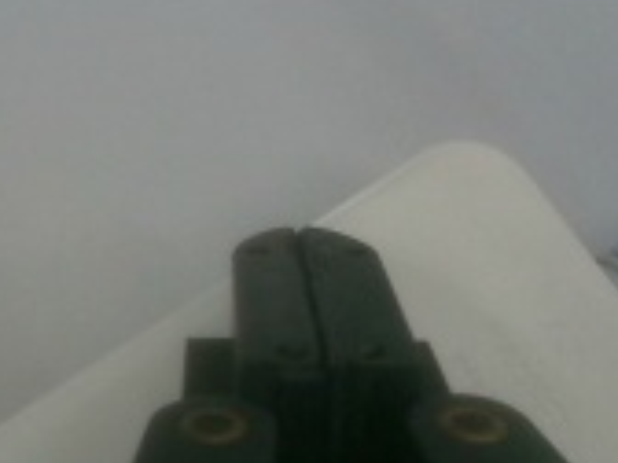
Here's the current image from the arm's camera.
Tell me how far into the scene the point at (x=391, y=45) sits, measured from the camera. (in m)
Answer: 0.161 metres.
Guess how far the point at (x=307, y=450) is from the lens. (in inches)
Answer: 3.1 inches.
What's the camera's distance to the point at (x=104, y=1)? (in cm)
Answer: 15.4 centimetres.
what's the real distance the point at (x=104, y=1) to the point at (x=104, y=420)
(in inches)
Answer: 3.4 inches.
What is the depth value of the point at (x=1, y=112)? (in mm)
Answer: 146 millimetres.
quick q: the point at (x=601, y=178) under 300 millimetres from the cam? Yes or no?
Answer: Yes.
